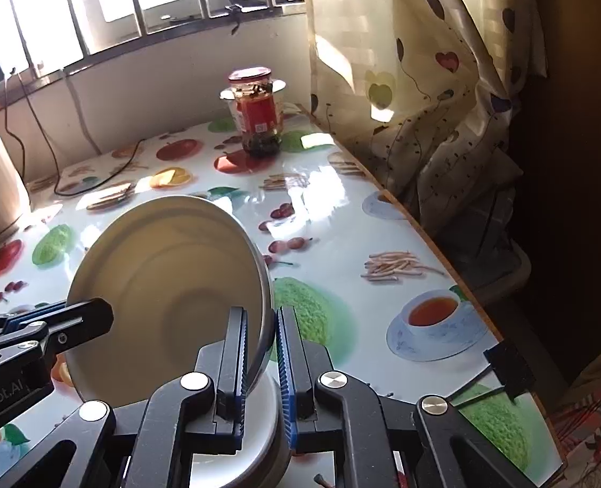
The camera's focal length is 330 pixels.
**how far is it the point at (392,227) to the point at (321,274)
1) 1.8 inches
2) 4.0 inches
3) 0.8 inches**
2) 4.0 inches

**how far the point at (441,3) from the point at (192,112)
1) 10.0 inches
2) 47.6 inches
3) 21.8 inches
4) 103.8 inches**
3) 21.8 inches

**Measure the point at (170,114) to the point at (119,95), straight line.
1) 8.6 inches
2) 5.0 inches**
2) 5.0 inches

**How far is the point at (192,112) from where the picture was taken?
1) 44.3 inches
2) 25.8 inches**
2) 25.8 inches

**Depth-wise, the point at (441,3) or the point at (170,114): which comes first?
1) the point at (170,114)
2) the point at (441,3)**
2) the point at (441,3)

